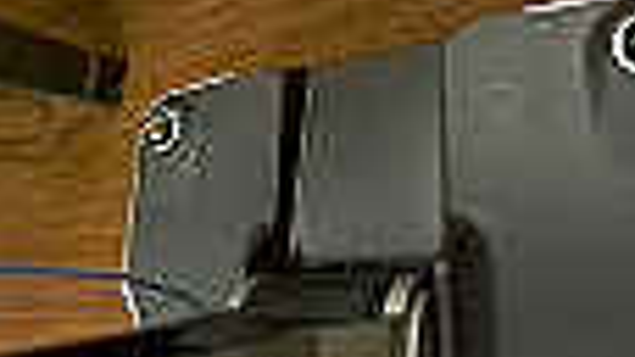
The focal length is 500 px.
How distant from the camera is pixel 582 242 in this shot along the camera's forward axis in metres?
0.387

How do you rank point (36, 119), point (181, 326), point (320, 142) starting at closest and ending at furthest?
point (181, 326)
point (320, 142)
point (36, 119)

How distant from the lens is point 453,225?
433mm

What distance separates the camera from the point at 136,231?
2.177 feet

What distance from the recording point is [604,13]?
0.402 metres

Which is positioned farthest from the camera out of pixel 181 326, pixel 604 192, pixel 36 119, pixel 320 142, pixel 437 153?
pixel 36 119

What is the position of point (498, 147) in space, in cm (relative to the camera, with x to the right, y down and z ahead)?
(16.0, -2.7, 43.1)

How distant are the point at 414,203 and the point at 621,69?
218 mm

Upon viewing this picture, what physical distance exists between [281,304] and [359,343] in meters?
0.098

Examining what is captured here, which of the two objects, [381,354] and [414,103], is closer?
[381,354]

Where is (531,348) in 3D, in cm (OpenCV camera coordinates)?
(17.1, 13.6, 38.6)

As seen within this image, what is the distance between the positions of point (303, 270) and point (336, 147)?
14.2 cm

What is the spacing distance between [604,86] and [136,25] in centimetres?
83.1

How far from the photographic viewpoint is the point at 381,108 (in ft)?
1.813

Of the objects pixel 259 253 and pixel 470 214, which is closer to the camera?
pixel 470 214

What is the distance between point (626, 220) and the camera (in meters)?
0.375

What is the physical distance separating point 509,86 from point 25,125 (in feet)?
3.370

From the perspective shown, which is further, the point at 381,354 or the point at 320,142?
the point at 320,142

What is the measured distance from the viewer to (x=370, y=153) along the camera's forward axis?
54.2 centimetres

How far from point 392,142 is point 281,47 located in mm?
250

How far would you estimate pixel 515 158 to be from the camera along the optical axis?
42.2cm

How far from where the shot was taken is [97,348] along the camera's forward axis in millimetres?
264

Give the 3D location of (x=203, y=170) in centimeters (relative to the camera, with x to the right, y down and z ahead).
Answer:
(-13.5, -1.0, 62.0)
